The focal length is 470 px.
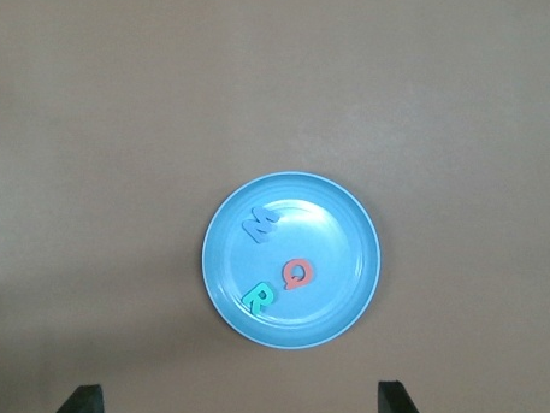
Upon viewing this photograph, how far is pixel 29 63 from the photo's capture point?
54.0 cm

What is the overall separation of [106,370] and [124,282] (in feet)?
0.353

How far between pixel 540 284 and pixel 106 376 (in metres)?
0.522

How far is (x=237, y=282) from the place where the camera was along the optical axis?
0.534 metres

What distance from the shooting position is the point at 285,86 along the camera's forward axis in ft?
1.765

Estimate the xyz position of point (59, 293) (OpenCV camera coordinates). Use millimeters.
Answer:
(-254, 102, 542)

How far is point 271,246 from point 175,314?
0.139 meters

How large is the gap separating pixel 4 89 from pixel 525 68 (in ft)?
1.976

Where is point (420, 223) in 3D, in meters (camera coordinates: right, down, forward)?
(0.169, 0.020, 0.539)

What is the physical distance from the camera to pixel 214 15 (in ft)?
1.763

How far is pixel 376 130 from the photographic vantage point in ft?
1.765

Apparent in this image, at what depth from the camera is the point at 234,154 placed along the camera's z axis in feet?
1.769

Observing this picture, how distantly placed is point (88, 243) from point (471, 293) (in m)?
0.451

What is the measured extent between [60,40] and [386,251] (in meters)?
0.449

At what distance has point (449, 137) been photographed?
1.764 feet

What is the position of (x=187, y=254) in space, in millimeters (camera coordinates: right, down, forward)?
(-102, 56, 540)

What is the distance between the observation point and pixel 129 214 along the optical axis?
54.0 cm

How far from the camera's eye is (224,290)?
0.528m
